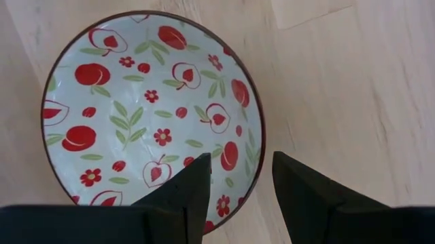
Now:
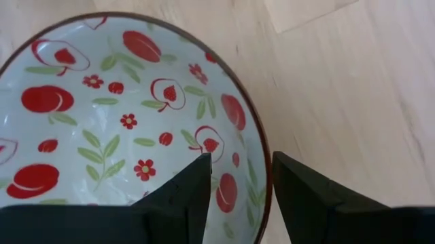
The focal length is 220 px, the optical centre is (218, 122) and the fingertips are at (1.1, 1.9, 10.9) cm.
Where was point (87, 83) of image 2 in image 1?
[122, 62]
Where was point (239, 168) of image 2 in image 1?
[241, 137]
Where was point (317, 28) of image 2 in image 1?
[312, 28]
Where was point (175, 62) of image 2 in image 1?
[196, 51]
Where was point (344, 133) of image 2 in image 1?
[326, 117]
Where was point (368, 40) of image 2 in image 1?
[353, 41]
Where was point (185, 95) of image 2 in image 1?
[200, 77]
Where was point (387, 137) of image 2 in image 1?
[360, 123]
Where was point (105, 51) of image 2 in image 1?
[142, 39]
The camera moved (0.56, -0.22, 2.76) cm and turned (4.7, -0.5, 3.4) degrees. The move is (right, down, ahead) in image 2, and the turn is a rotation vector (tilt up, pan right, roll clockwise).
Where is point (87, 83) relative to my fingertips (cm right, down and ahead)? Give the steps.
In image 1: (122, 62)
Lens distortion: small
Corrected for the turn = (122, 62) rotated by (-4.7, 0.5, -3.4) degrees = (123, 87)
Shift in x = 123 − 87 = 36 px
Pixels from centre = 123 − 218 = -95 px
Depth = (focal length × move right − pixels from centre × move ahead) ÷ shift = (220 × 0.56 − (-95) × 2.76) ÷ 36 = (123.2 − (-262.2)) ÷ 36 = 385.4 ÷ 36 = 10.7 cm
Right of the camera = (x − centre x) × depth ÷ focal length = (87 − 218) × 10.7 ÷ 220 = -6.4 cm
Down from the camera = (y − centre y) × depth ÷ focal length = (83 − 122) × 10.7 ÷ 220 = -1.9 cm
From the fingertips = (right, down, depth) − fingertips = (-6.4, -1.9, 10.7) − (1.1, 1.9, 10.9) = (-7.5, -3.8, -0.2) cm
Between the fingers? no
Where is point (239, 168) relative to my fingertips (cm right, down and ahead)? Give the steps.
In image 1: (241, 137)
Lens distortion: small
Corrected for the turn = (241, 137) rotated by (-4.7, 0.5, -3.4) degrees = (245, 154)
Shift in y = 154 − 168 = -14 px
Pixels from centre = 154 − 122 = 32 px
Depth = (focal length × move down − pixels from centre × move ahead) ÷ shift = (220 × (-0.22) − 32 × 2.76) ÷ (-14) = (-48.4 − 88.32) ÷ (-14) = -136.72 ÷ (-14) = 9.8 cm
Right of the camera = (x − centre x) × depth ÷ focal length = (239 − 218) × 9.8 ÷ 220 = 0.9 cm
Down from the camera = (y − centre y) × depth ÷ focal length = (168 − 122) × 9.8 ÷ 220 = 2.0 cm
From the fingertips = (right, down, depth) − fingertips = (0.9, 2.0, 9.8) − (1.1, 1.9, 10.9) = (-0.2, 0.1, -1.1) cm
Between the fingers? yes
